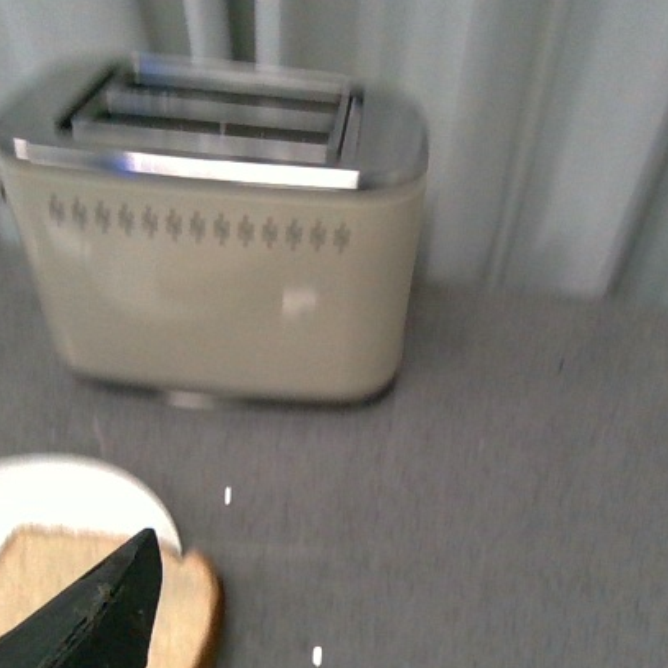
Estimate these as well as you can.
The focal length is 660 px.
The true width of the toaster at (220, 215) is 23 centimetres.
